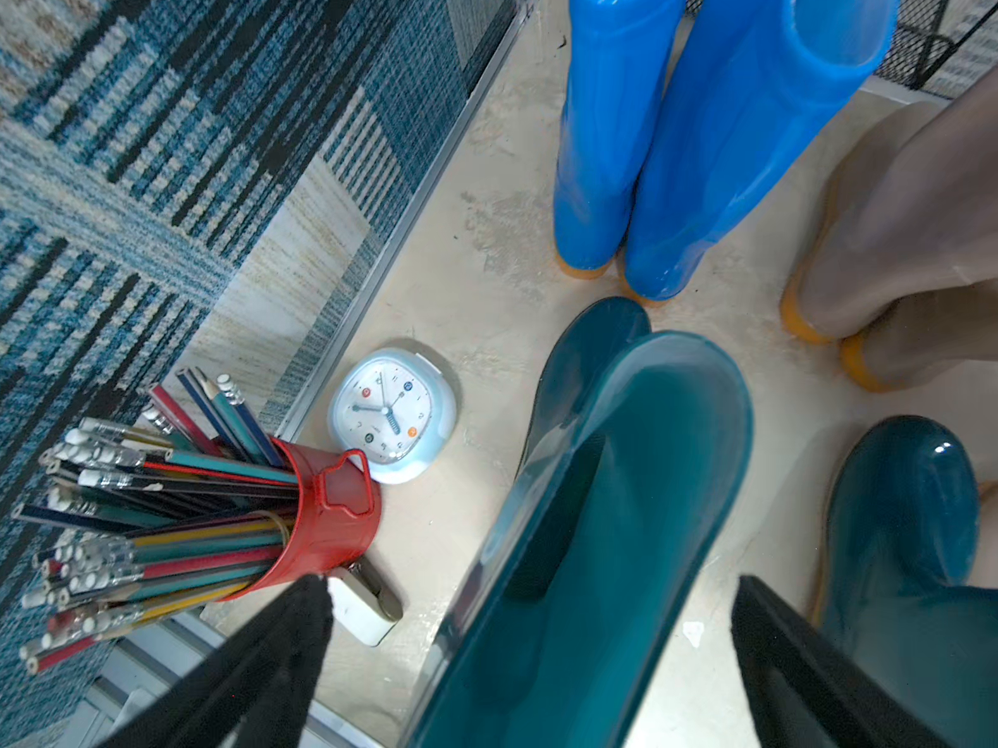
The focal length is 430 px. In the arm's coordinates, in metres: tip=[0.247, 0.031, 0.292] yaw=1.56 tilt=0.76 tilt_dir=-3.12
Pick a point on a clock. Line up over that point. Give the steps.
Clock: at (395, 404)
Spot straight below the gripper: (545, 523)
Error right in the picture ≈ -0.126 m
Error up in the picture ≈ 0.092 m
Picture right, in the arm's axes = (cos(yaw), sin(yaw)) = (cos(1.56), sin(1.56)) = (0.011, 1.000)
Picture up, in the arm's axes = (-sin(yaw), cos(yaw)) = (-1.000, 0.011)
Move = error right × picture right + error up × picture up = -0.126 × (0.011, 1.000) + 0.092 × (-1.000, 0.011) = (-0.093, -0.125) m
Goal = tip + move = (0.247, 0.031) + (-0.093, -0.125) = (0.154, -0.094) m
Length of the move = √((-0.093)² + (-0.125)²) = 0.156 m
Lined up to begin with (within 0.02 m)? 0.156 ≥ 0.02, so no
